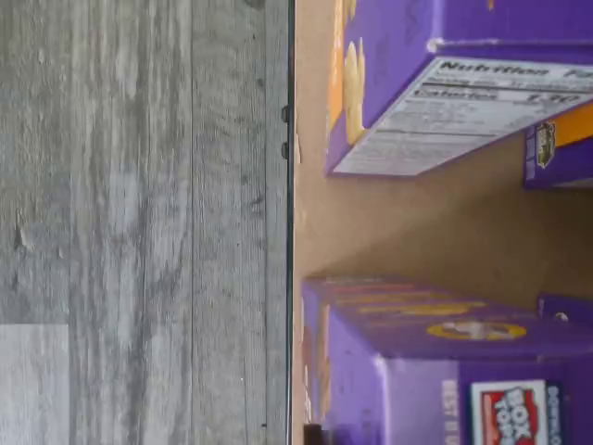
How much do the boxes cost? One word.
Unknown
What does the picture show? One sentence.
The picture shows purple food boxes on a brown surface beside a grey wood-look floor, seen from above.
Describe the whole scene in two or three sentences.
On the right, several purple packaged food boxes sit on a brown surface, one with its nutrition label showing and another with a Box Tops logo. On the left is a grey, wood-grained plank floor, with a thin dark edge running between the two areas. Small dark tips, likely part of the gripper, show at the bottom edge.
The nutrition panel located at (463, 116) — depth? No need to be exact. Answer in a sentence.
That's 14 cm.
